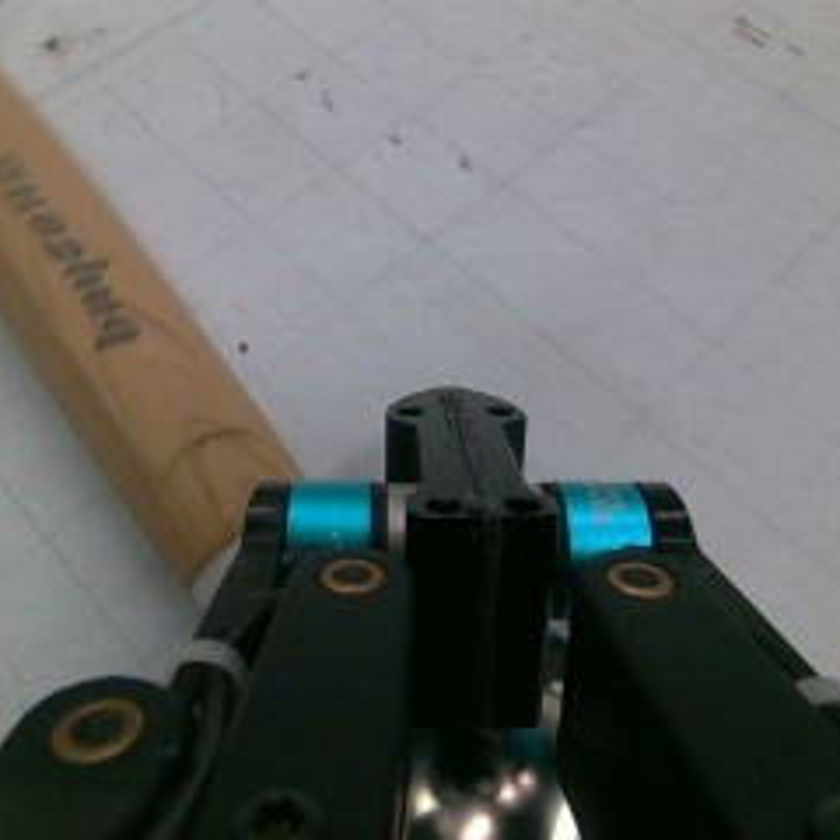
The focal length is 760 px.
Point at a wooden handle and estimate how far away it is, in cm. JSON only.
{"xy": [176, 432], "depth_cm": 10.9}
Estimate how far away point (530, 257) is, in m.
0.136
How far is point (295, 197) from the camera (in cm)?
14.1
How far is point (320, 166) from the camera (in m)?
0.144
